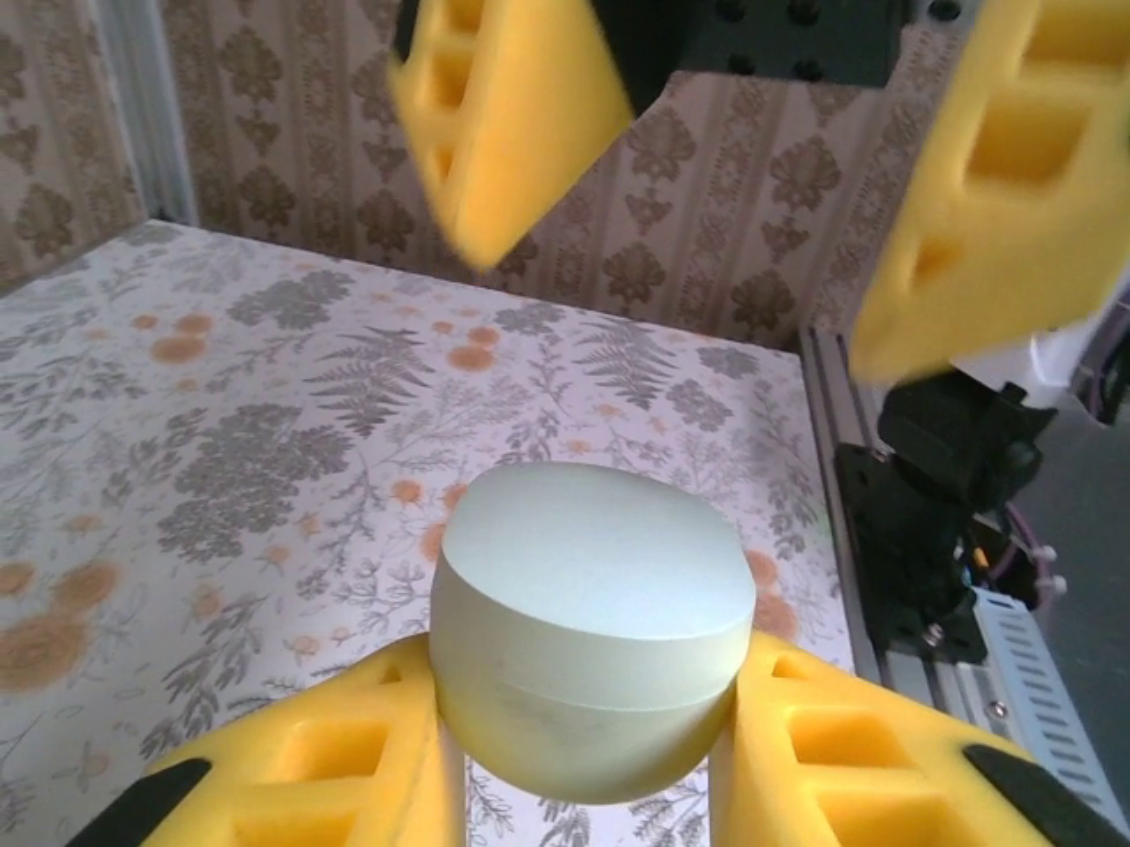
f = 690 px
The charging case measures 3.5 cm across.
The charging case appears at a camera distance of 6.7 cm.
